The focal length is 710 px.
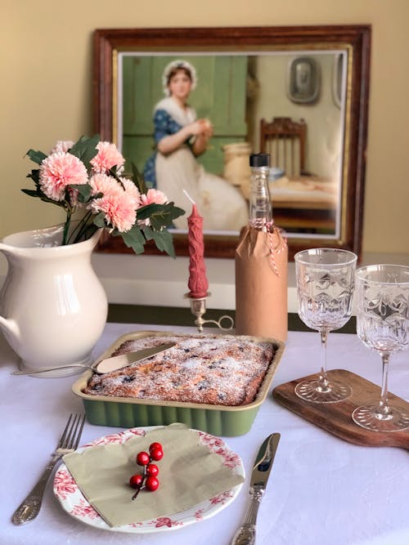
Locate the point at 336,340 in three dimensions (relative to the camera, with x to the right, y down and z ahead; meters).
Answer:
(0.26, 0.13, 1.40)

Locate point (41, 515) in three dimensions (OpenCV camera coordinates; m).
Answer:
(-0.19, 0.28, 0.81)

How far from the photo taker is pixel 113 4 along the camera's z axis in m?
2.25

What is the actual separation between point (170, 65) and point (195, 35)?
12 cm

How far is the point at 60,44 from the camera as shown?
2.30 metres

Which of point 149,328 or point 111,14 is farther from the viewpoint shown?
point 111,14

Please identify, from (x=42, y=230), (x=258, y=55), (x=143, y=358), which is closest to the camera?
(x=143, y=358)

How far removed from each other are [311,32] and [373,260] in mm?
704

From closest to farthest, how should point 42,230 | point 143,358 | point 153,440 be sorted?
point 153,440
point 143,358
point 42,230

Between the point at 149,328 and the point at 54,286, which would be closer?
the point at 54,286

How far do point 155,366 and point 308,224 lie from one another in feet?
3.99

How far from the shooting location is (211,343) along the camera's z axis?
1158mm

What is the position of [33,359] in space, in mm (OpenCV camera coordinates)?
(-286, 147, 1197)

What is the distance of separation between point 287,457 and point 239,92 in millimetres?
1476

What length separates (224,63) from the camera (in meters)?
2.17

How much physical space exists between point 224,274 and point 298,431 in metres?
1.12

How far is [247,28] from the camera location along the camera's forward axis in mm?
2139

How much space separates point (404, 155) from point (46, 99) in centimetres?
116

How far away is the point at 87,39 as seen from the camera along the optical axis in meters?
2.28

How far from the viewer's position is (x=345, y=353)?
1321 millimetres

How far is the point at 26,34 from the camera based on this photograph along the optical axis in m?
2.33

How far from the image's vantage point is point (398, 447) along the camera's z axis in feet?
3.14

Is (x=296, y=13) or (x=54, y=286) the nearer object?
(x=54, y=286)
